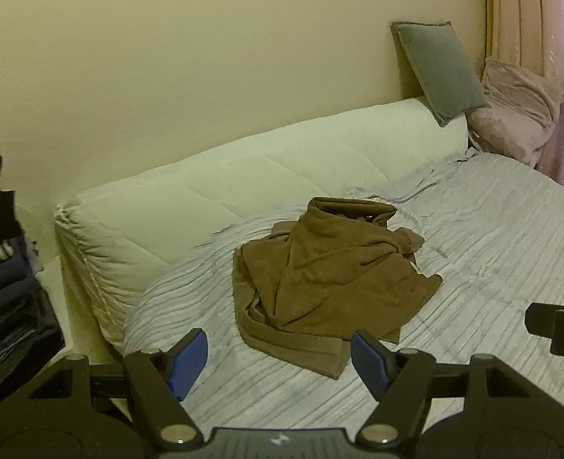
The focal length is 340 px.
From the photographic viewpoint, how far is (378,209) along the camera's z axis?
2.073 ft

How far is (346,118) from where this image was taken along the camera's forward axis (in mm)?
950

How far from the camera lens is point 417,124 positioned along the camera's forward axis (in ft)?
3.476

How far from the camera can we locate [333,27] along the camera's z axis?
0.913 meters

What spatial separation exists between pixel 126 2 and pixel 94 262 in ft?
1.921

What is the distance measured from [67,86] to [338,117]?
2.357 feet

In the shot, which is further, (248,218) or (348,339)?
(248,218)

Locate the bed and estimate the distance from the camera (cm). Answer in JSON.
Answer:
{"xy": [517, 243], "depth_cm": 73.9}

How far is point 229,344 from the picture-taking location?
1.713 feet

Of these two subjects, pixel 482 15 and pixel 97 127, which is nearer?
pixel 97 127

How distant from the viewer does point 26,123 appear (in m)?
0.562

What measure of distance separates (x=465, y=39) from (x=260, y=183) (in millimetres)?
1352

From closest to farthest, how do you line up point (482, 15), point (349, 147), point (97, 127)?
point (97, 127), point (349, 147), point (482, 15)

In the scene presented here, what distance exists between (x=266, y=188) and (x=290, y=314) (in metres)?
0.373

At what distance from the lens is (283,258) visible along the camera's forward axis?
580 millimetres

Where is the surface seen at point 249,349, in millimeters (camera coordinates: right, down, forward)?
(-52, 186, 508)

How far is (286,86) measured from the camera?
0.913 metres

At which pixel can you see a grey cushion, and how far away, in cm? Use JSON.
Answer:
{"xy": [438, 68], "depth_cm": 107.8}

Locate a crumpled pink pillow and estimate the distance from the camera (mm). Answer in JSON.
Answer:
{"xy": [517, 110], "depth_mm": 1264}

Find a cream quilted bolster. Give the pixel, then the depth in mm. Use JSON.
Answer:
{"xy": [239, 169], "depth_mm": 771}

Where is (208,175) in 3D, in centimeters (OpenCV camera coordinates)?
(-16.1, -11.9, 74.0)

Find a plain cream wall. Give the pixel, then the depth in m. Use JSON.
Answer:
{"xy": [193, 50], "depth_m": 0.725}
